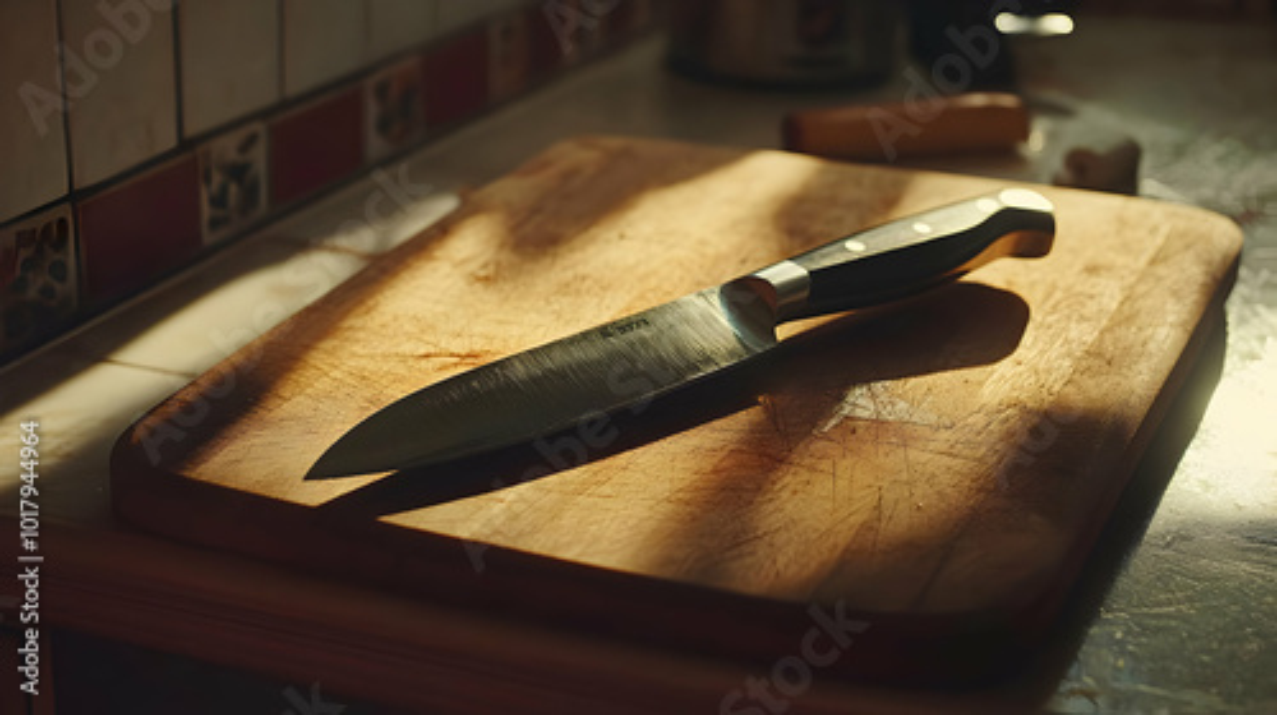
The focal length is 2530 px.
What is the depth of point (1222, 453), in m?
1.01
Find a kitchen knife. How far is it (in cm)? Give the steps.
Pixel: (685, 338)
Endpoints: (307, 476), (1048, 205)
Span in pixels = √((1048 - 307)² + (476 - 205)²) = 789 px
True span ≈ 30.0 cm
Distance = focal length × true span / span in pixels = 2530 × 30.0 / 789 = 96.2 cm
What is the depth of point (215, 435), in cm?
92.4
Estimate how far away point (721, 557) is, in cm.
86.4
